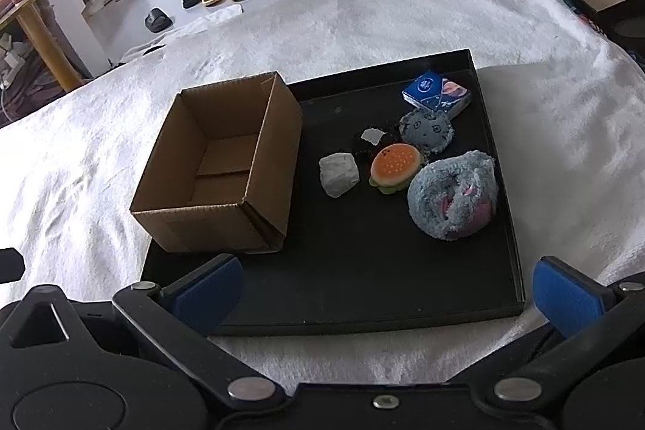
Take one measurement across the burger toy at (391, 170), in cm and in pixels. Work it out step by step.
Actual span ~ 5.7 cm
Endpoints: (378, 189), (410, 145)
Span in the image = sqrt((410 - 378)**2 + (189 - 145)**2) = 54 px
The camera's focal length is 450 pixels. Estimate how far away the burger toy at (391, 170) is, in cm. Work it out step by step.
Depth = focal length * actual span / span in the image = 450 * 5.7 / 54 = 47.5 cm
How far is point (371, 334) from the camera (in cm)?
37.4
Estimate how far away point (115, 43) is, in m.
2.071
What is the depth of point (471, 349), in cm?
34.4
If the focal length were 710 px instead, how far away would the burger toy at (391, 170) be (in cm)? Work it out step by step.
Depth = focal length * actual span / span in the image = 710 * 5.7 / 54 = 74.9 cm
